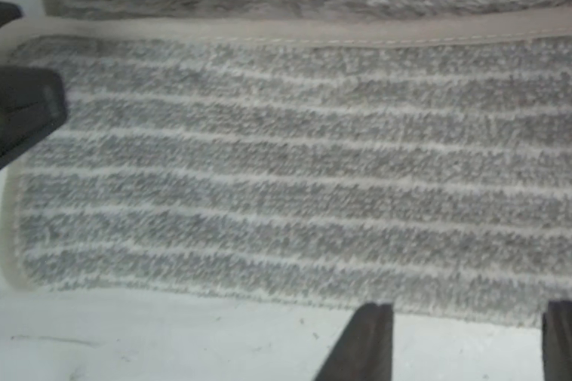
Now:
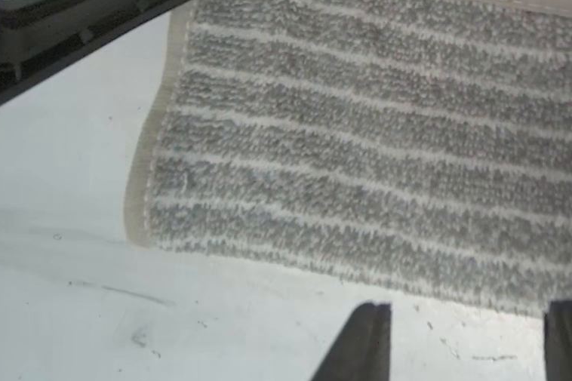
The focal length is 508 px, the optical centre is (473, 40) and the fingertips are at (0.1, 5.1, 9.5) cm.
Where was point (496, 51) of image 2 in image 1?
[298, 82]
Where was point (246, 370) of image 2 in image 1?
out of view
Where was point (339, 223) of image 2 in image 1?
[184, 250]
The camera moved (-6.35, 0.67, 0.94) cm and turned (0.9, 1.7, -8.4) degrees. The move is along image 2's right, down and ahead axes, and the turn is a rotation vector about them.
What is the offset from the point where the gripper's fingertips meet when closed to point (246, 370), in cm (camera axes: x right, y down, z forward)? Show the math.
In image 1: out of view, so can't triangulate
Estimated depth ≈ 17.3 cm
Right of the camera ≈ -7.7 cm
Down from the camera ≈ 10.5 cm
Offset = (right, down, depth) - fingertips = (-7.7, 10.5, 17.3) - (0.1, 5.1, 9.5) = (-7.8, 5.4, 7.8) cm
Would closing now pinch that exact spot? no
